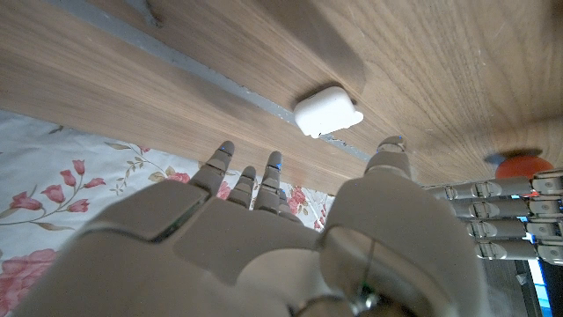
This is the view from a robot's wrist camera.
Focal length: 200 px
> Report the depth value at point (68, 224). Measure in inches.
11.7 in
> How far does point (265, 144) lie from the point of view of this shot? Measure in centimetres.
31.7 cm
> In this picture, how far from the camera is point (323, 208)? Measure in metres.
0.655 m
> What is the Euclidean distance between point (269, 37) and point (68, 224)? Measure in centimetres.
39.4 cm
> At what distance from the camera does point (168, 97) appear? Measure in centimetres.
21.2 cm
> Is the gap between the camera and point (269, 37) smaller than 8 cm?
no
